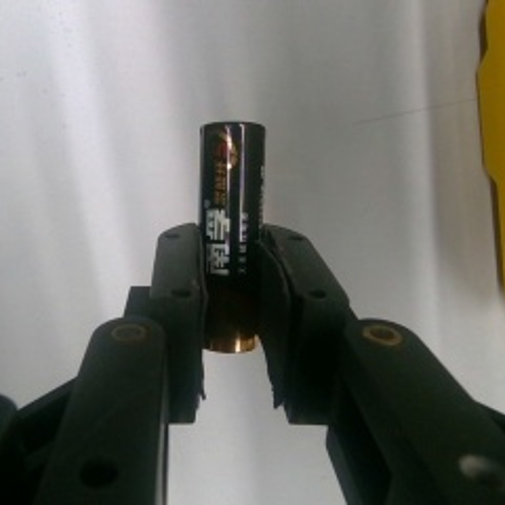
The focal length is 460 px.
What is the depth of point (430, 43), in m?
0.22
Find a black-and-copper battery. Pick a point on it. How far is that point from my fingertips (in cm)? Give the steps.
Where the fingertips would meet: at (229, 278), depth ≈ 11.2 cm
Black-and-copper battery: at (228, 320), depth ≈ 10.4 cm
Forward = object depth - fingertip depth = 10.4 - 11.2 = -0.8 cm
Right of the fingertips ≈ -0.1 cm
Down from the fingertips ≈ 0.9 cm
Distance = sqrt(forward^2 + right^2 + down^2) = sqrt((-0.8)^2 + (-0.1)^2 + 0.9^2) = 1.2 cm
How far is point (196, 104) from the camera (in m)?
0.21
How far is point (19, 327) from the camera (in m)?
0.23
